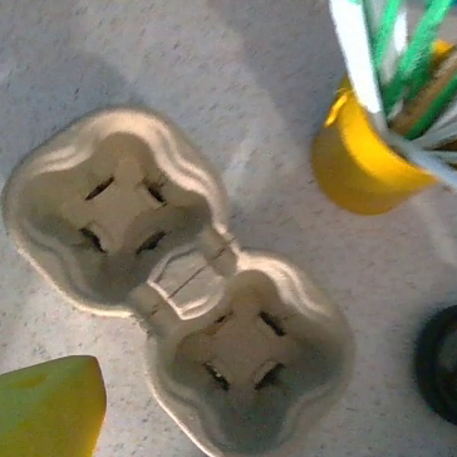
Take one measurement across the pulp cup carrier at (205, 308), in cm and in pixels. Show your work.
Real size ≈ 21.1 cm
Opposite edges: (51, 138), (311, 425)
Size in pixels = sqrt((311 - 51)^2 + (425 - 138)^2) = 387 px
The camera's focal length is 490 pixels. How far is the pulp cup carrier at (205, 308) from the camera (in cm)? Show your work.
Distance = focal length * real size / size in pixels = 490 * 21.1 / 387 = 26.7 cm
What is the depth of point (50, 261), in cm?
25.4
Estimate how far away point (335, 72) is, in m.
0.423
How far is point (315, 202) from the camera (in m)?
0.391
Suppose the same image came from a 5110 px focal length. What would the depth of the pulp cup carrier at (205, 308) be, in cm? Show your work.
Distance = focal length * real size / size in pixels = 5110 * 21.1 / 387 = 278.6 cm
